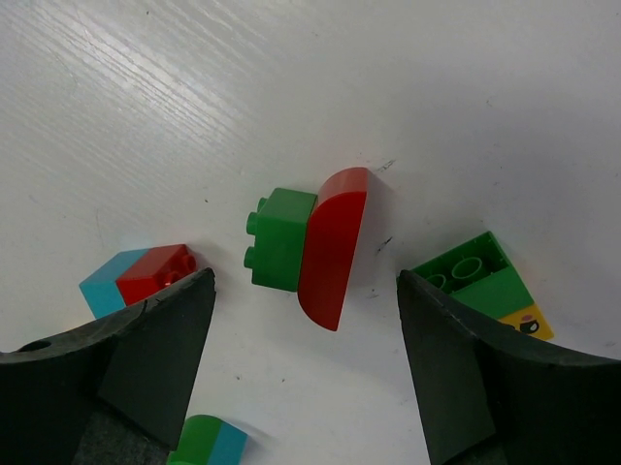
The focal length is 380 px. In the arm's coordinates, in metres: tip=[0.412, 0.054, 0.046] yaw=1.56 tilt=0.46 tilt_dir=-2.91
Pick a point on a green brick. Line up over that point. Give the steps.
Green brick: at (277, 225)
Going straight down, the gripper lands at: (304, 276)
Error right in the picture ≈ -0.010 m
Error up in the picture ≈ 0.022 m
Picture right, in the arm's axes = (cos(yaw), sin(yaw)) = (cos(1.56), sin(1.56)) = (0.011, 1.000)
Picture up, in the arm's axes = (-sin(yaw), cos(yaw)) = (-1.000, 0.011)
Move = error right × picture right + error up × picture up = -0.010 × (0.011, 1.000) + 0.022 × (-1.000, 0.011) = (-0.022, -0.010) m
Goal = tip + move = (0.412, 0.054) + (-0.022, -0.010) = (0.390, 0.044) m
Length of the move = √((-0.022)² + (-0.010)²) = 0.024 m
Lined up already (within 0.02 m)? 0.024 ≥ 0.02, so no
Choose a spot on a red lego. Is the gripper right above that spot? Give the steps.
Red lego: at (167, 263)
Going straight down, the gripper lands at: (304, 276)
Error right in the picture ≈ -0.066 m
Error up in the picture ≈ -0.007 m (measured parallel to the ground, though from here the point appears above the landing spot)
Picture right, in the arm's axes = (cos(yaw), sin(yaw)) = (cos(1.56), sin(1.56)) = (0.011, 1.000)
Picture up, in the arm's axes = (-sin(yaw), cos(yaw)) = (-1.000, 0.011)
Move = error right × picture right + error up × picture up = -0.066 × (0.011, 1.000) + (-0.007) × (-1.000, 0.011) = (0.006, -0.066) m
Goal = tip + move = (0.412, 0.054) + (0.006, -0.066) = (0.418, -0.012) m
Length of the move = √(0.006² + (-0.066)²) = 0.066 m
Lined up (within 0.02 m)? 0.066 ≥ 0.02, so no
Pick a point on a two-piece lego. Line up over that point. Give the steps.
Two-piece lego: at (132, 275)
Going straight down, the gripper lands at: (304, 276)
Error right in the picture ≈ -0.077 m
Error up in the picture ≈ -0.008 m
Picture right, in the arm's axes = (cos(yaw), sin(yaw)) = (cos(1.56), sin(1.56)) = (0.011, 1.000)
Picture up, in the arm's axes = (-sin(yaw), cos(yaw)) = (-1.000, 0.011)
Move = error right × picture right + error up × picture up = -0.077 × (0.011, 1.000) + (-0.008) × (-1.000, 0.011) = (0.007, -0.077) m
Goal = tip + move = (0.412, 0.054) + (0.007, -0.077) = (0.419, -0.023) m
Length of the move = √(0.007² + (-0.077)²) = 0.077 m
Lined up already (within 0.02 m)? 0.077 ≥ 0.02, so no
